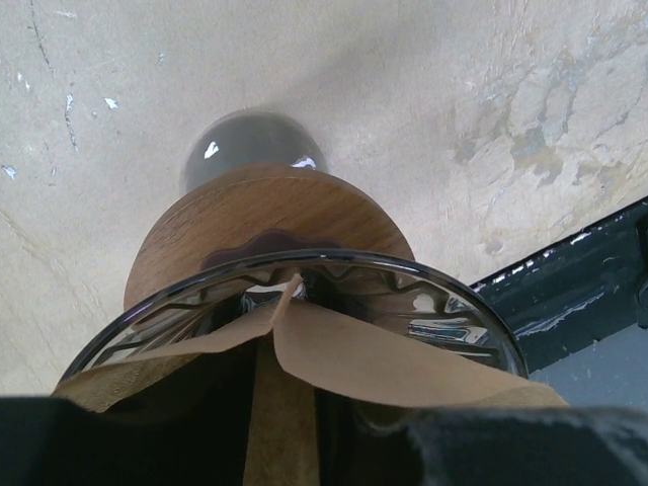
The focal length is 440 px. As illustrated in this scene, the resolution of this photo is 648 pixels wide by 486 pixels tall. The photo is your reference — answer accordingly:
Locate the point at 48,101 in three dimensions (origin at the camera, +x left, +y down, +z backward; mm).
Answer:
(149, -76, -230)

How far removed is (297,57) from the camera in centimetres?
24.5

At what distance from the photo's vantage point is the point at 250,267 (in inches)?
3.72

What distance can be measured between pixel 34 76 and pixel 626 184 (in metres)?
0.393

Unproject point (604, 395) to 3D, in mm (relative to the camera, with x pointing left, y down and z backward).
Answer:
(-269, 146, -417)

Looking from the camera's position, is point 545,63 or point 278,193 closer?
point 278,193

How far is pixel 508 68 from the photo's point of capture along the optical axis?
27.1cm

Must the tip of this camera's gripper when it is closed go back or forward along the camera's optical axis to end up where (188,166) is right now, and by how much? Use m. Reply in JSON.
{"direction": "forward", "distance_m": 0.112}

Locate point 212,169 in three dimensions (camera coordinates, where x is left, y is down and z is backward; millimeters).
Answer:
(68, -44, -263)

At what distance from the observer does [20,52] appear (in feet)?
0.717

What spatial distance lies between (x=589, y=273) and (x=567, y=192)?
78 mm

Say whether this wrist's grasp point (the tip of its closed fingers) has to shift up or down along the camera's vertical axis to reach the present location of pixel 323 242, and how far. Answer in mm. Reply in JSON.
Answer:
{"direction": "up", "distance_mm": 27}

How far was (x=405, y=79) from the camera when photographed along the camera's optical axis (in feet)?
0.858

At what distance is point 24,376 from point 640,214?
47.2 cm

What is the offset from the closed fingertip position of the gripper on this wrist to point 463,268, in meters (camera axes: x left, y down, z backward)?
(-0.116, -0.007, -0.184)

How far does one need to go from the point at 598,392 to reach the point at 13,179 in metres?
0.504

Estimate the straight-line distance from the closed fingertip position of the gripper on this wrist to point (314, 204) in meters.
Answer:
0.042

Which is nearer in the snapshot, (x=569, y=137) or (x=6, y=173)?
(x=6, y=173)

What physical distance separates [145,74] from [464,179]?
0.686 feet

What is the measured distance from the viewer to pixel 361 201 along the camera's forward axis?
0.135 metres

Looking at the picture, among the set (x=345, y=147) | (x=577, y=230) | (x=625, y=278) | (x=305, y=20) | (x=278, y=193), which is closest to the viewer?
(x=278, y=193)

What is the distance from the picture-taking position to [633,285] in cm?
36.2

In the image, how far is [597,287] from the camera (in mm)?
357

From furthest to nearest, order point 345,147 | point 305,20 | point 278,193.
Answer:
point 345,147
point 305,20
point 278,193

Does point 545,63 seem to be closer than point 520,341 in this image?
Yes

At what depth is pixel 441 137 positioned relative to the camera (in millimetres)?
282
